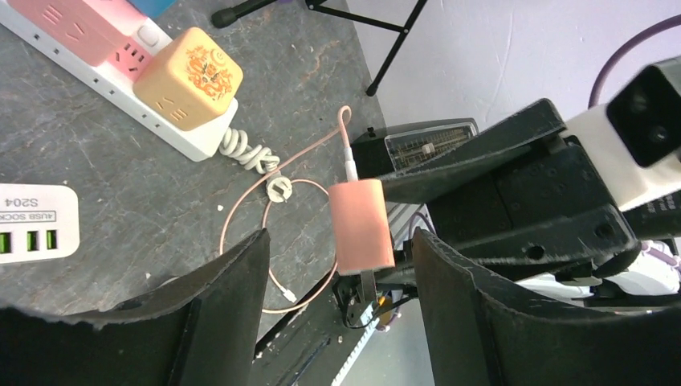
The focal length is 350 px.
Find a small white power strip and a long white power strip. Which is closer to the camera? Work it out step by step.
Small white power strip: at (38, 207), depth ≈ 22.1 cm
Long white power strip: at (197, 142), depth ≈ 32.5 cm
Comparison: 22.1 < 32.5
Closer to the camera: small white power strip
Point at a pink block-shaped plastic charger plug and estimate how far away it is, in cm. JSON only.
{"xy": [91, 24], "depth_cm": 22.6}
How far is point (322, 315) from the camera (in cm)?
46.6
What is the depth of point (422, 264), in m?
0.132
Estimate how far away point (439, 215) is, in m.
0.235
